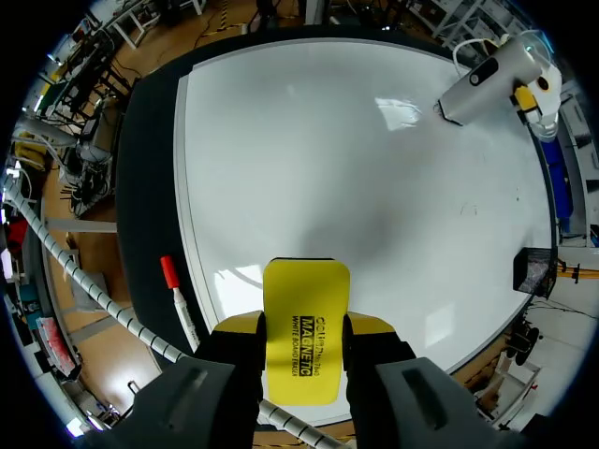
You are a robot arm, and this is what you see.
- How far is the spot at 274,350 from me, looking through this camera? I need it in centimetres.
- 9.4cm
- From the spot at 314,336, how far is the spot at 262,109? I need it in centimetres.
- 22.9cm
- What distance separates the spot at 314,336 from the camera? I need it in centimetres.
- 9.6cm
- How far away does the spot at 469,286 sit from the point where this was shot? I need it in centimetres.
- 20.1cm
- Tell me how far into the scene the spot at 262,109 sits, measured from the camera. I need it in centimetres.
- 19.7cm
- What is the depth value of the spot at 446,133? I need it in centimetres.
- 20.6cm
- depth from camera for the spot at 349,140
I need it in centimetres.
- 19.9cm
